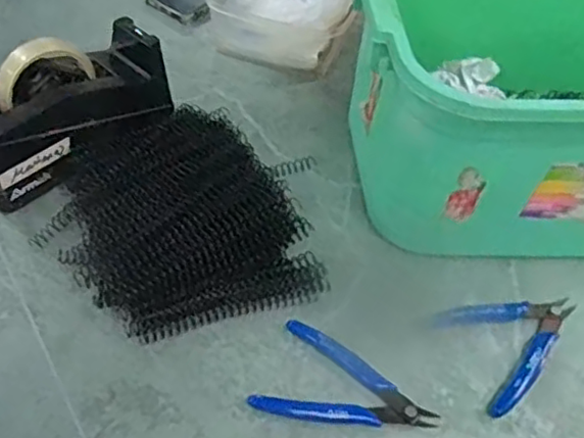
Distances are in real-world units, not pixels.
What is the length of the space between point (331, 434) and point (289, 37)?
1.413ft

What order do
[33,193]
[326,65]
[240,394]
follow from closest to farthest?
[240,394], [33,193], [326,65]

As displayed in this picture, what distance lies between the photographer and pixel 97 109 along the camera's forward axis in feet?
1.90

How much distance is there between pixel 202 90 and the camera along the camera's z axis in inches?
27.00

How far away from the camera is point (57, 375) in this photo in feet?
1.55

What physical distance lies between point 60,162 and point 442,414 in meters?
0.38

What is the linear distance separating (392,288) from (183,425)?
0.676 feet

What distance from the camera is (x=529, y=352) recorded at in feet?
1.70

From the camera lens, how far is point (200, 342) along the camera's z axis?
0.50m

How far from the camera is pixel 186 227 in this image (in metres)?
0.51

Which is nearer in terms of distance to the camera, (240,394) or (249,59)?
(240,394)

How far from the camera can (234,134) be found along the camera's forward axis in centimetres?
60.8

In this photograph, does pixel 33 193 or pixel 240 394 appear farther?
pixel 33 193

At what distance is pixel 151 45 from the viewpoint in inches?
23.58

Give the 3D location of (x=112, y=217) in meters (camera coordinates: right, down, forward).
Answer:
(-0.147, -0.001, 0.507)

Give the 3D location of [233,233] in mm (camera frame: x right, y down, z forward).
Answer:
(-49, 12, 522)

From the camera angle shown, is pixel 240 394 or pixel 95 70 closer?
pixel 240 394

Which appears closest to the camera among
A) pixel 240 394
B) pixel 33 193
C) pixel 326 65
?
pixel 240 394

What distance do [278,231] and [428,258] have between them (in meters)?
0.14

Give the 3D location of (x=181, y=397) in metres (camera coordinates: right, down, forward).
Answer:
(-0.084, 0.134, 0.475)

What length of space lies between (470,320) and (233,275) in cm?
19.0

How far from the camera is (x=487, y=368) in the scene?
0.52 meters

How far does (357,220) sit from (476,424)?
197 mm
